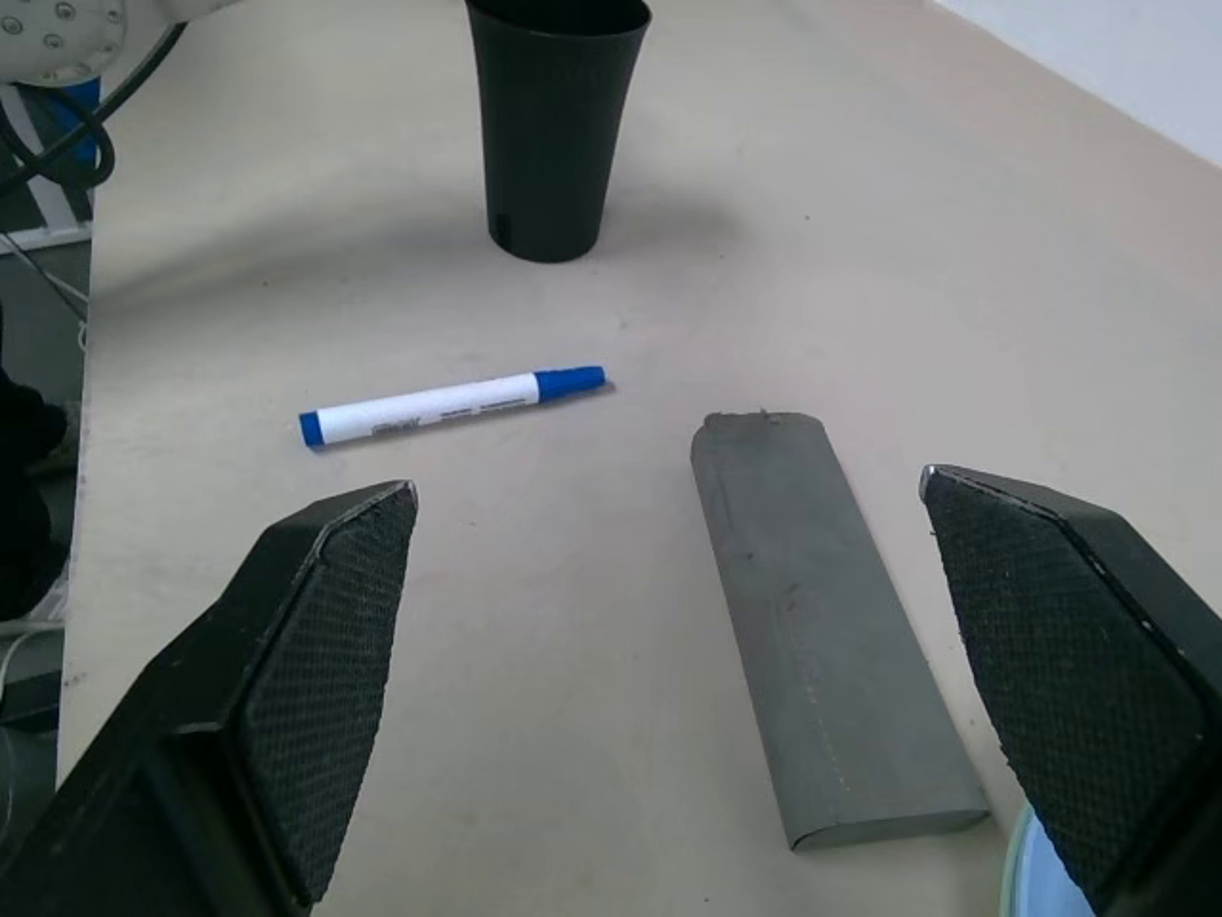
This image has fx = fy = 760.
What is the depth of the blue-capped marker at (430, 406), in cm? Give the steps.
True size ~ 12.7 cm
Edges: (301, 431), (603, 373)
Size in pixels = sqrt((603 - 301)**2 + (431 - 373)**2) = 308 px
Distance from the camera = focal length * true size / size in pixels = 760 * 12.7 / 308 = 31.3 cm
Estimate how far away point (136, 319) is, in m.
0.345
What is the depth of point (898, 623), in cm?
24.8
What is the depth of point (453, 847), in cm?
20.6
